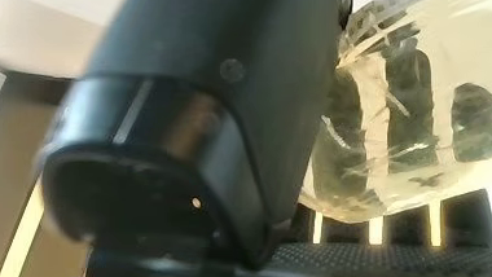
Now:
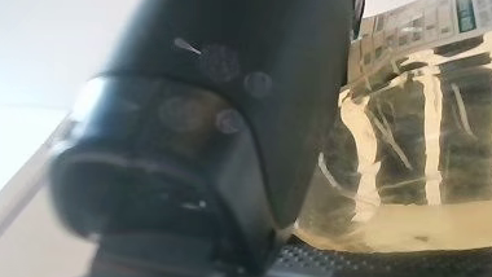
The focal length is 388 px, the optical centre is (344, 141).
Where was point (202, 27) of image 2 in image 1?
moved
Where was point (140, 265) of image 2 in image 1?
moved
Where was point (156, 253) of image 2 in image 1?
moved
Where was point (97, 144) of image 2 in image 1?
on the gripper
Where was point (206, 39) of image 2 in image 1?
moved
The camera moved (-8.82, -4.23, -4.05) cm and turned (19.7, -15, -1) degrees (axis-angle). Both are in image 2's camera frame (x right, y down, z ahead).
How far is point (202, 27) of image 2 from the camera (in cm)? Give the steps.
Same point in image 1: it moved, so can't triangulate
Depth ≈ 5.3 cm
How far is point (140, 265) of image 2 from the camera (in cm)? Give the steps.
Same point in image 1: it moved, so can't triangulate
Depth ≈ 5.4 cm
